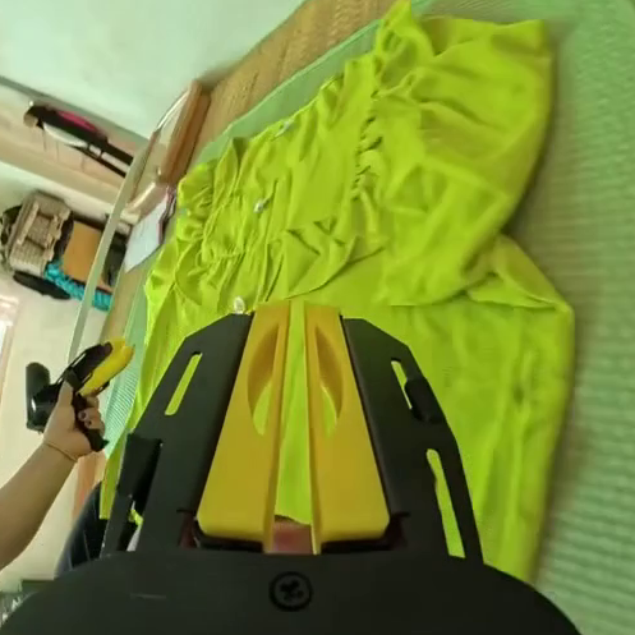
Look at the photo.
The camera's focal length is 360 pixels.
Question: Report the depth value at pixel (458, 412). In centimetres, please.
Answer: 19.0 cm

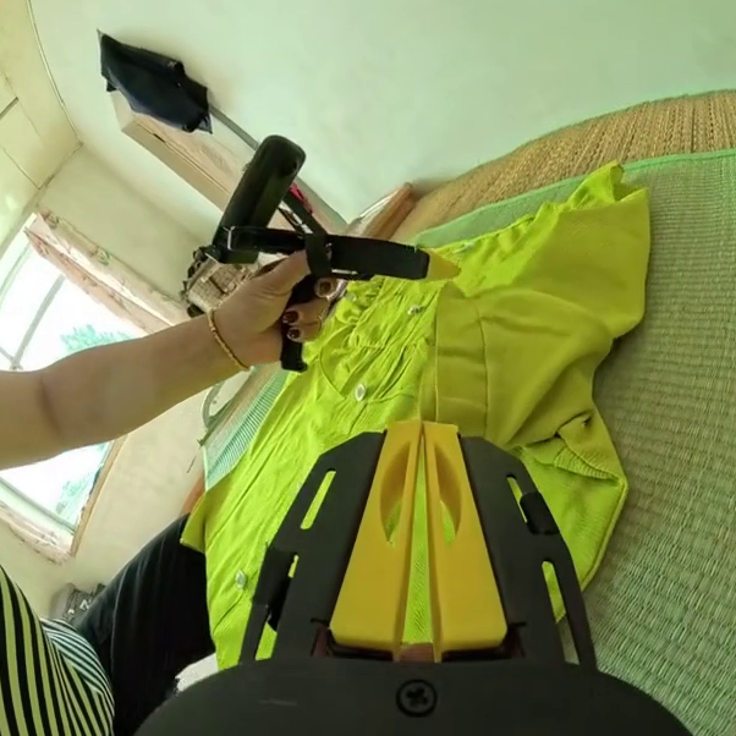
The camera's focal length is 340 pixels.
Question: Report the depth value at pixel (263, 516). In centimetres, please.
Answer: 41.6 cm

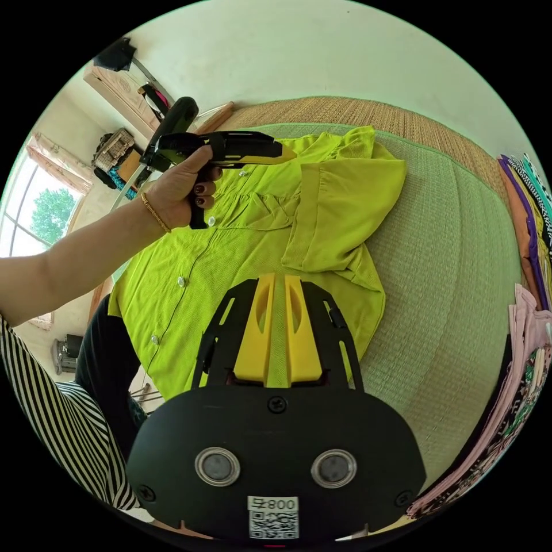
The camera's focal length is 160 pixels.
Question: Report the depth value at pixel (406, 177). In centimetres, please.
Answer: 19.4 cm

